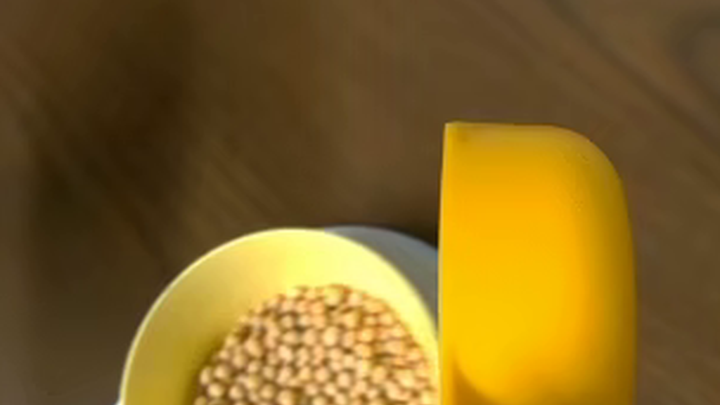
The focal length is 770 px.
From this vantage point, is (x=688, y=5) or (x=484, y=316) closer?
(x=484, y=316)

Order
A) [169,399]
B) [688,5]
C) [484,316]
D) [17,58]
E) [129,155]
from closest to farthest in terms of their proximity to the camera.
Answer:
[484,316] → [169,399] → [688,5] → [129,155] → [17,58]

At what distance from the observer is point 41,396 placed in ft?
1.25

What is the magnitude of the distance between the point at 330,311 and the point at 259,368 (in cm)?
3.6

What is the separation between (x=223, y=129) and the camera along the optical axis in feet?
1.32

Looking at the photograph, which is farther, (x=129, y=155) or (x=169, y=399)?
(x=129, y=155)

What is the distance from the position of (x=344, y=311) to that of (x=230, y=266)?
0.05 metres

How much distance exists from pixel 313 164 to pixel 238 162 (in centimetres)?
4.0

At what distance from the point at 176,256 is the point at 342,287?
0.12 meters

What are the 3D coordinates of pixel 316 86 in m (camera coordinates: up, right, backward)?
(0.058, -0.021, -0.395)

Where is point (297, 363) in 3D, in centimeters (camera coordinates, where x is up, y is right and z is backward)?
(-6.3, -2.4, -29.8)

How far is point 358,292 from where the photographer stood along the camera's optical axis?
11.64 inches

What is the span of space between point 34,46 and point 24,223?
4.11 inches

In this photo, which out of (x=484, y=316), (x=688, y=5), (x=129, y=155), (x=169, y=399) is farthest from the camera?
(x=129, y=155)

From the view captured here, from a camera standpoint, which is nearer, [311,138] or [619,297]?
[619,297]

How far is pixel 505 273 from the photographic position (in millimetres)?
111

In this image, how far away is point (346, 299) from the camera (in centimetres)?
29.8

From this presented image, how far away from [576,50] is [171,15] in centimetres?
21.7

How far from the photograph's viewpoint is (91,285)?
0.39 m

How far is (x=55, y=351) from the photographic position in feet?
1.27

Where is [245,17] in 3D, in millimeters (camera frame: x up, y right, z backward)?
(96, -59, -420)

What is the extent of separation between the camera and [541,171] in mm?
120

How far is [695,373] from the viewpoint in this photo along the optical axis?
0.30 metres
